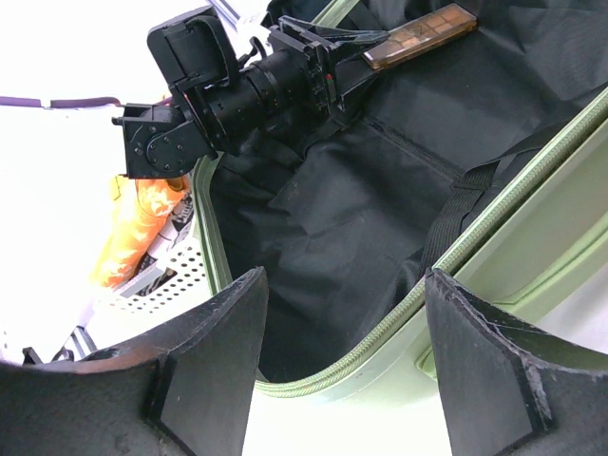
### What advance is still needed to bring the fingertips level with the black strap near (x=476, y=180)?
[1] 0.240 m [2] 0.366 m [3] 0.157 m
3

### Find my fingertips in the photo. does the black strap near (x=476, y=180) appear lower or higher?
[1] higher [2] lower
1

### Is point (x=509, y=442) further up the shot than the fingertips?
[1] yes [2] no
2

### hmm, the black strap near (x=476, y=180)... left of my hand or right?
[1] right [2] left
1

